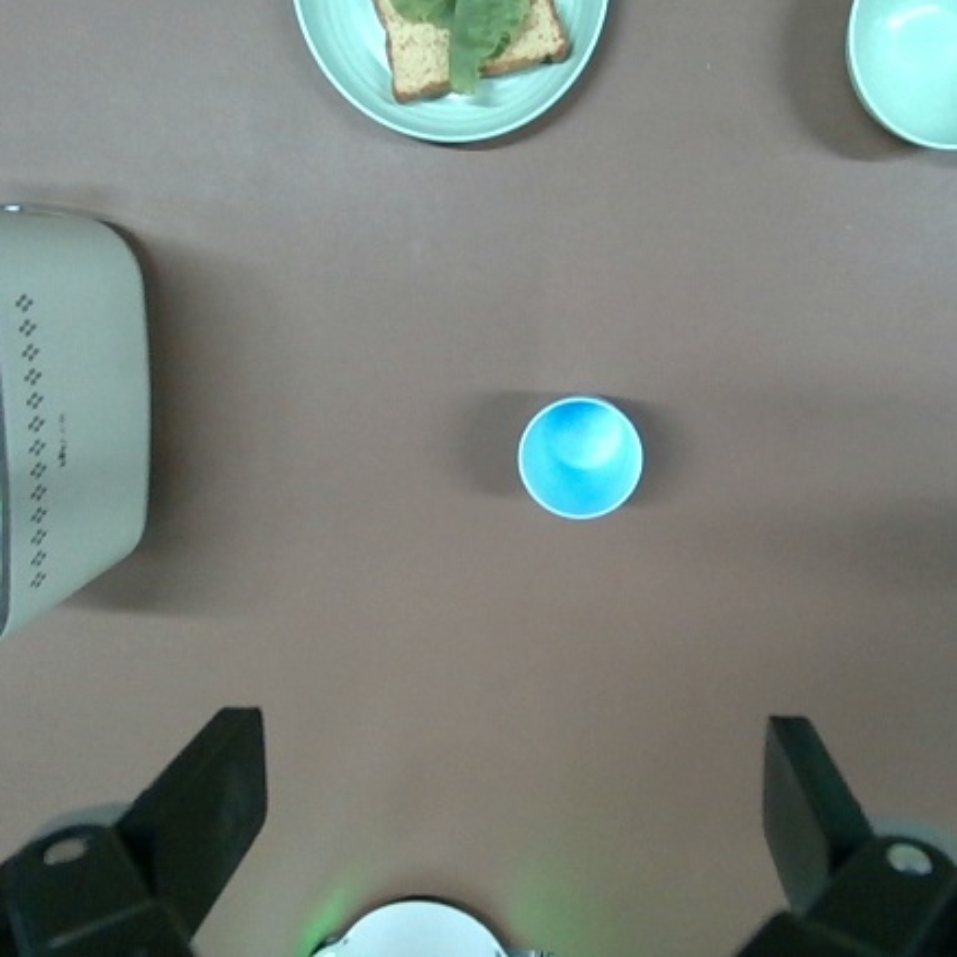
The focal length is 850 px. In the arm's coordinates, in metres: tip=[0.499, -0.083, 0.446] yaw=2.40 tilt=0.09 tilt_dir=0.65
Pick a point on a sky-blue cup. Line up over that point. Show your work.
Sky-blue cup: at (579, 447)
Spot straight below the gripper: (565, 417)
Error right in the picture ≈ 0.009 m
Error up in the picture ≈ -0.023 m
Picture right, in the arm's axes = (cos(yaw), sin(yaw)) = (cos(2.40), sin(2.40)) = (-0.737, 0.675)
Picture up, in the arm's axes = (-sin(yaw), cos(yaw)) = (-0.675, -0.737)
Move = error right × picture right + error up × picture up = 0.009 × (-0.737, 0.675) + (-0.023) × (-0.675, -0.737) = (0.009, 0.023) m
New position = tip + move = (0.499, -0.083) + (0.009, 0.023) = (0.508, -0.060) m
Distance to move = √(0.009² + 0.023²) = 0.025 m
Lined up already (within 0.02 m)? 0.025 ≥ 0.02, so no
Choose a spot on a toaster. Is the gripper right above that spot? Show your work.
Toaster: at (5, 338)
Spot straight below the gripper: (565, 417)
Error right in the picture ≈ -0.287 m
Error up in the picture ≈ 0.072 m
Picture right, in the arm's axes = (cos(yaw), sin(yaw)) = (cos(2.40), sin(2.40)) = (-0.737, 0.675)
Picture up, in the arm's axes = (-sin(yaw), cos(yaw)) = (-0.675, -0.737)
Move = error right × picture right + error up × picture up = -0.287 × (-0.737, 0.675) + 0.072 × (-0.675, -0.737) = (0.163, -0.247) m
New position = tip + move = (0.499, -0.083) + (0.163, -0.247) = (0.662, -0.330) m
Distance to move = √(0.163² + (-0.247)²) = 0.296 m
Lined up (within 0.02 m)? 0.296 ≥ 0.02, so no
